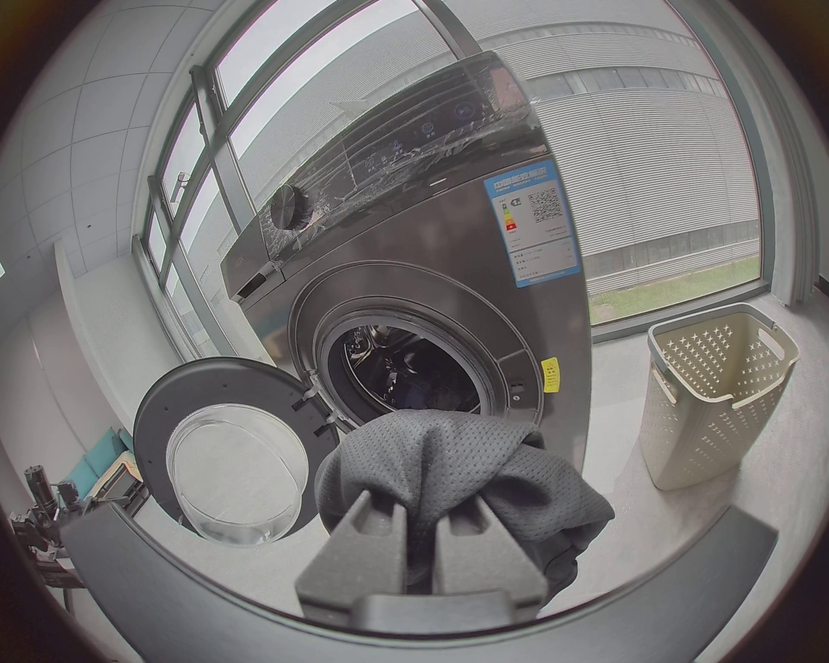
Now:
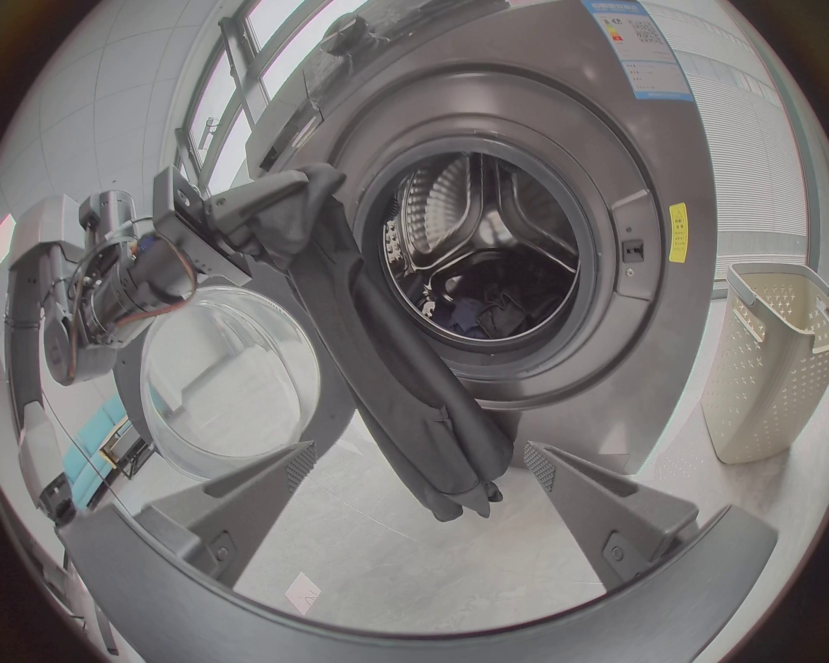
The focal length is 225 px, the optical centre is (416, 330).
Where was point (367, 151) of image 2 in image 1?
[323, 309]
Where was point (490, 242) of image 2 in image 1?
hidden
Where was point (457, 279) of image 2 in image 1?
[412, 354]
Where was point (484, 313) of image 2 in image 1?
[431, 397]
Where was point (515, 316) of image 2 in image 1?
[454, 400]
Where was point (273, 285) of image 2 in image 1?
[265, 399]
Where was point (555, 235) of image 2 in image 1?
hidden
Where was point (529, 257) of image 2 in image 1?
hidden
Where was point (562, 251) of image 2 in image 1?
hidden
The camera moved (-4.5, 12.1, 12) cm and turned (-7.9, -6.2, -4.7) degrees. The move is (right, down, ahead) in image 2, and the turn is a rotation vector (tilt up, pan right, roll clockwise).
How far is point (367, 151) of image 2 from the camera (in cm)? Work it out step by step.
Same point in image 1: (323, 309)
Lens distortion: too large to triangulate
Estimated depth ≈ 21.8 cm
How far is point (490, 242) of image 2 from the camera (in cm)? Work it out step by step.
Same point in image 1: hidden, so can't triangulate
Estimated depth ≈ 47.4 cm
